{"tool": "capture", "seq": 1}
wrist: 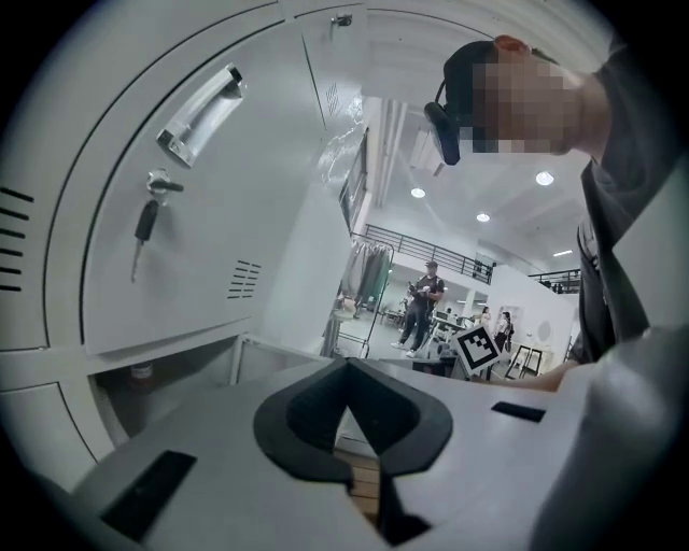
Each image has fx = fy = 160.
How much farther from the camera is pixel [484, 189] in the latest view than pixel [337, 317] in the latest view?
Roughly 8.4 ft.
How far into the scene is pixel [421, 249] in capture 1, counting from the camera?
Roughly 19.1 ft.
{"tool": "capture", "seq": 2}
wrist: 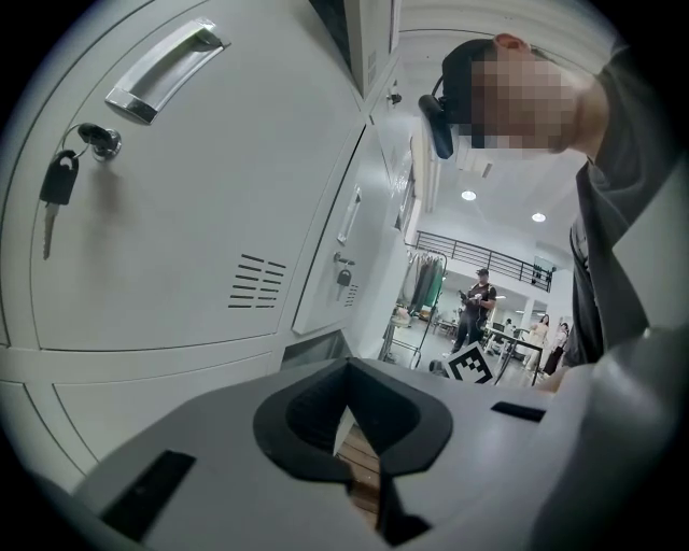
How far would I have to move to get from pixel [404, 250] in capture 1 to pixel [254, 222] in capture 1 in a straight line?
Roughly 20.8 ft.
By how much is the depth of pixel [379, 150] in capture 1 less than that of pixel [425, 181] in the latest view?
2.4 ft.
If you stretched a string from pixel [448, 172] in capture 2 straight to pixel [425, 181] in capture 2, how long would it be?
Roughly 2.5 ft.
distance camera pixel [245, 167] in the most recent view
Roughly 0.4 ft.
